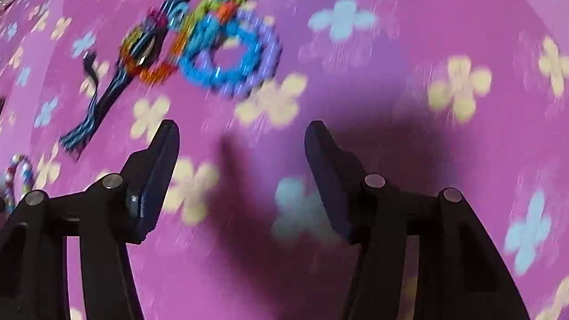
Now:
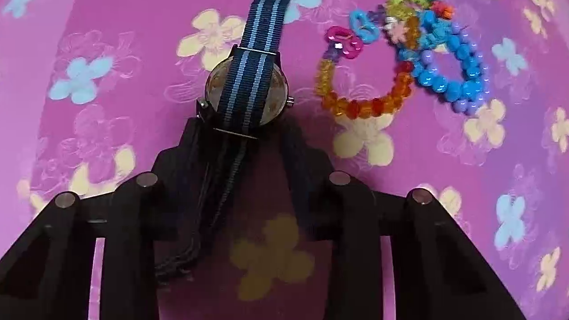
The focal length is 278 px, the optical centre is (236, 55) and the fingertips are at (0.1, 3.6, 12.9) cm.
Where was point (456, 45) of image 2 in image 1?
[244, 34]
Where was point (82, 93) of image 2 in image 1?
[45, 120]
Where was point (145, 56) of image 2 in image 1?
[68, 94]
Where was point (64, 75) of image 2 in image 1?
[40, 112]
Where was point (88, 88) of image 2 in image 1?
[47, 117]
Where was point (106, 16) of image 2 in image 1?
[57, 75]
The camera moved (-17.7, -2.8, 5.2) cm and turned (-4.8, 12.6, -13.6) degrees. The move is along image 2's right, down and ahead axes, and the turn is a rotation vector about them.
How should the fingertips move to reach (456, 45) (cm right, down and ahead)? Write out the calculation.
Match in image 1: (244, 34)
Lens distortion: too large to triangulate
Estimated depth ≈ 13.9 cm
Right of the camera ≈ 14.3 cm
Down from the camera ≈ -0.7 cm
From the fingertips = (right, down, depth) - fingertips = (14.3, -0.7, 13.9) - (0.1, 3.6, 12.9) = (14.2, -4.3, 1.0) cm
Is that point where the fingertips would close? no
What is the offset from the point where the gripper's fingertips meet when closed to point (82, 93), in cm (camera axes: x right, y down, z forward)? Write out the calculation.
Match in image 1: (45, 120)
Lens distortion: too large to triangulate
Estimated depth ≈ 14.5 cm
Right of the camera ≈ -9.1 cm
Down from the camera ≈ 2.2 cm
From the fingertips = (right, down, depth) - fingertips = (-9.1, 2.2, 14.5) - (0.1, 3.6, 12.9) = (-9.2, -1.4, 1.6) cm
Is that point where the fingertips would close? no
